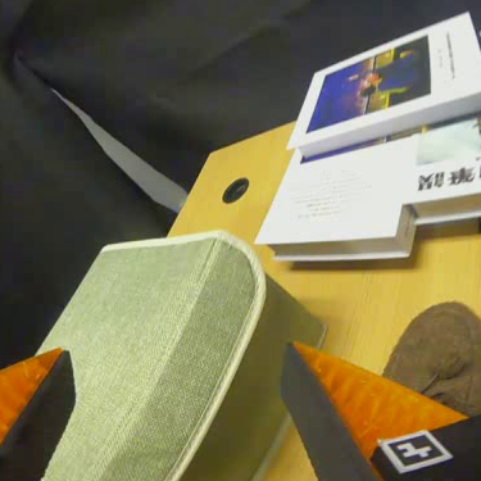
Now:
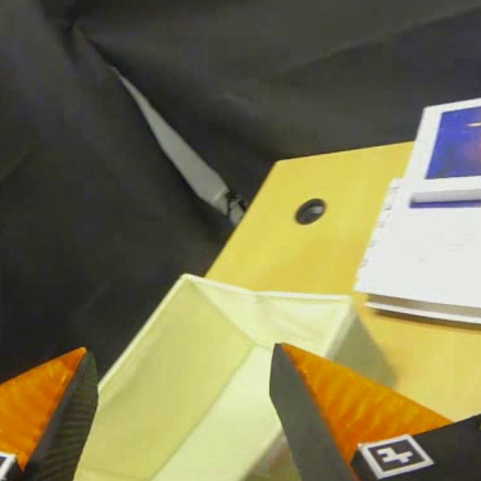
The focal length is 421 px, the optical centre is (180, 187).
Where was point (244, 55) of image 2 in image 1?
[159, 61]
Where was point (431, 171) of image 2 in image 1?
[312, 124]
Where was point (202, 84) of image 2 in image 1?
[130, 93]
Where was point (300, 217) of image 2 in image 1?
[227, 197]
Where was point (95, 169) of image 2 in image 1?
[49, 185]
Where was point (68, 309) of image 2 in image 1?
[42, 318]
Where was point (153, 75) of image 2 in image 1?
[88, 91]
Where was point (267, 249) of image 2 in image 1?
[200, 231]
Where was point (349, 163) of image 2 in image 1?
[267, 142]
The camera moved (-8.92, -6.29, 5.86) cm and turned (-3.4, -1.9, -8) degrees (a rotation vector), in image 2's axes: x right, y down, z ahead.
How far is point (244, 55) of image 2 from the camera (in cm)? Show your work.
Same point in image 1: (159, 61)
Lens distortion: too large to triangulate
Depth ≈ 74.2 cm
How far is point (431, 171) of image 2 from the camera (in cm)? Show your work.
Same point in image 1: (312, 124)
Lens distortion: too large to triangulate
Depth ≈ 39.6 cm
